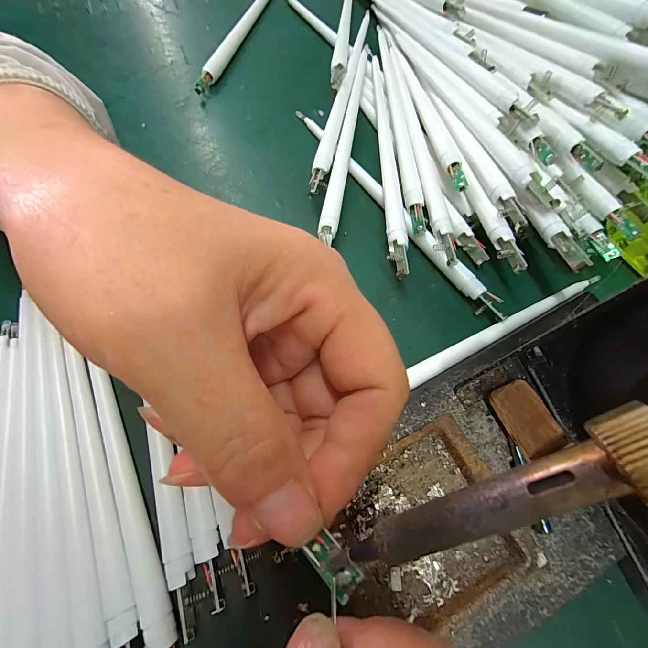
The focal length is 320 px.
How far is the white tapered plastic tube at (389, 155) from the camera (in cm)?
21.8
